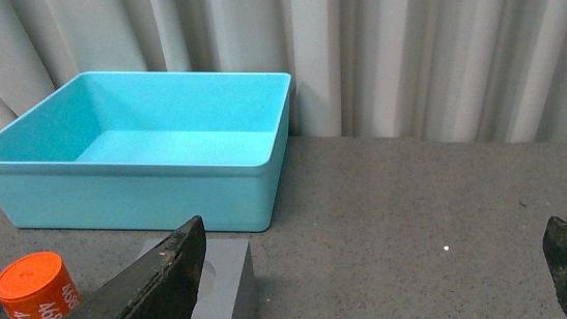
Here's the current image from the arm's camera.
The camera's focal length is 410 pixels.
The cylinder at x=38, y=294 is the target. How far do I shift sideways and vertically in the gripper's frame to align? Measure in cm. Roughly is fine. Left 23 cm; down 19 cm
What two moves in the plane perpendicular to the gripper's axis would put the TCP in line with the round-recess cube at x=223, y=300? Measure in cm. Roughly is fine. Left 9 cm; down 19 cm
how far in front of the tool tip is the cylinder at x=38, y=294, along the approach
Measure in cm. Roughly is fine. Roughly 13 cm
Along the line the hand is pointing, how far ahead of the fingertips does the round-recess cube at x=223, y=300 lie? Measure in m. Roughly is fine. Roughly 0.12 m
